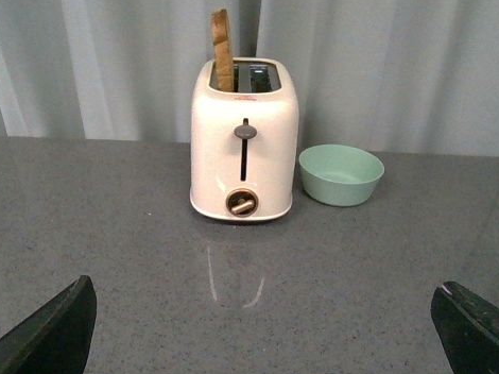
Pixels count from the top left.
Q: What is the current distance between the fingertips and the cream toaster? Reply in plain English.
A: The distance separating the cream toaster from the fingertips is 14.5 inches.
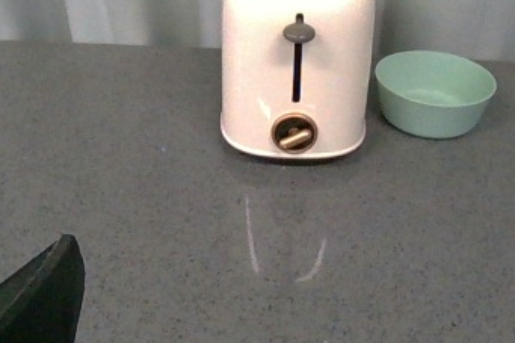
Q: What is the current distance between the fingertips and the cream toaster? Reply in plain English.
A: The distance separating the cream toaster from the fingertips is 14.6 inches.
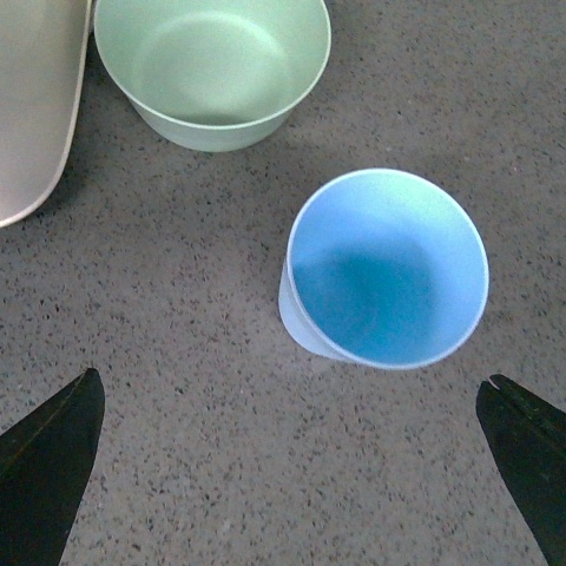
Q: What is the current distance between the fingertips and the mint-green bowl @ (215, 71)? Reply in plain English.
A: The distance separating the mint-green bowl from the fingertips is 9.1 inches.
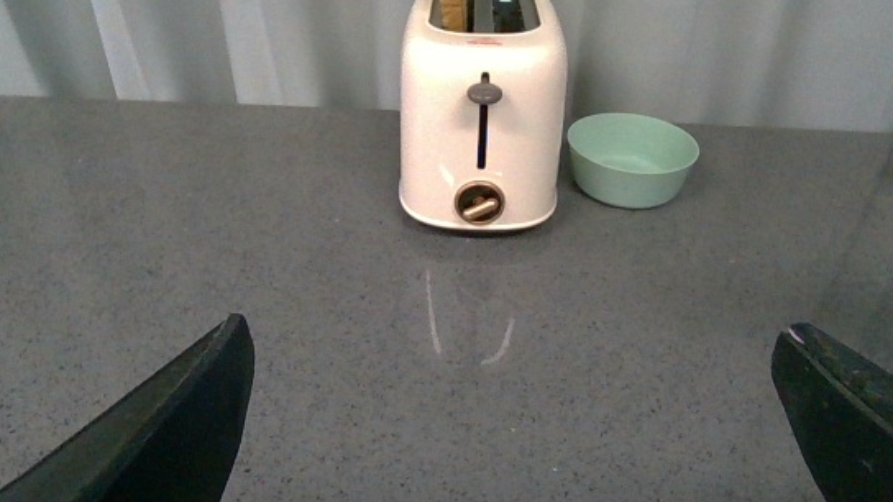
Q: What is the current distance between the fingertips and the cream toaster? Reply in plain English.
A: The distance separating the cream toaster from the fingertips is 14.5 inches.
